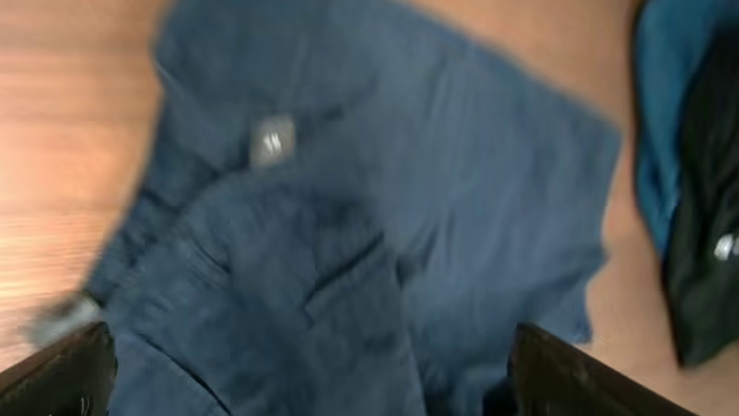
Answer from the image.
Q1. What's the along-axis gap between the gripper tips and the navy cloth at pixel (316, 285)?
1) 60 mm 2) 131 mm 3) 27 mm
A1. 2

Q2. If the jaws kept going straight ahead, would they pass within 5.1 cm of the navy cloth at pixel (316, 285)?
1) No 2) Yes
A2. 1

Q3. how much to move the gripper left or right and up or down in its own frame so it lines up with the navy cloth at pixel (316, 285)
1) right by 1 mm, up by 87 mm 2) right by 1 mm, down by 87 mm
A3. 2

